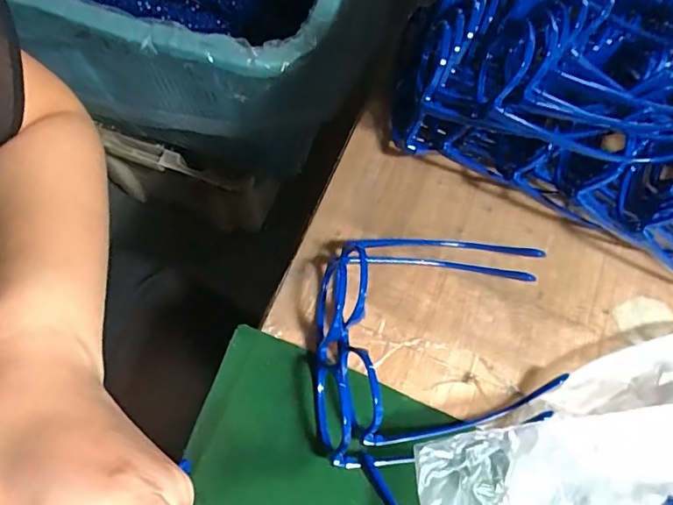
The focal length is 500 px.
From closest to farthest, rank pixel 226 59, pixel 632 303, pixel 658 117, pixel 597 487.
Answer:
pixel 597 487, pixel 658 117, pixel 632 303, pixel 226 59

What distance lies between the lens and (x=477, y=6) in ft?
0.992

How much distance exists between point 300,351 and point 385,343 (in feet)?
0.180

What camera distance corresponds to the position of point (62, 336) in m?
0.177

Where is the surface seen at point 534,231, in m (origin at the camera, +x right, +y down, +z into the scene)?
(0.140, -0.015, 0.354)

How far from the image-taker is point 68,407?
0.489ft

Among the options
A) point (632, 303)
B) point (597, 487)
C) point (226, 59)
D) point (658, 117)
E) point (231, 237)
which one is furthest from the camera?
point (231, 237)

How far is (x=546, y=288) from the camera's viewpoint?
340mm

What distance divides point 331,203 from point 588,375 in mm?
197

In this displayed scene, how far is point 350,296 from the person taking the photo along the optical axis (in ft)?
1.121

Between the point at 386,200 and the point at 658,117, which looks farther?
the point at 386,200

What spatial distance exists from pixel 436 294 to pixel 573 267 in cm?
9.9

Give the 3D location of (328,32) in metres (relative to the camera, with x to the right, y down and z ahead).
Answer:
(-0.009, -0.246, 0.560)

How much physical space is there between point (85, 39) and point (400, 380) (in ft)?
1.726

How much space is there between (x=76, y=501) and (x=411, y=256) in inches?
9.92

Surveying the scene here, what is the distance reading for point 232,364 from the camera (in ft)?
1.013

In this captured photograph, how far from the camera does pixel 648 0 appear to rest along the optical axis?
13.21 inches

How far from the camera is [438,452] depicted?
0.872 ft

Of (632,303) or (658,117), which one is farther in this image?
(632,303)

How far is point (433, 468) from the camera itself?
0.868ft

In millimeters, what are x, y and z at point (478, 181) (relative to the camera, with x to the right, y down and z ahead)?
(103, -52, 365)

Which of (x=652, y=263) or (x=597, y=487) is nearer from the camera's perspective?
(x=597, y=487)

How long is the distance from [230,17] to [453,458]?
767 millimetres
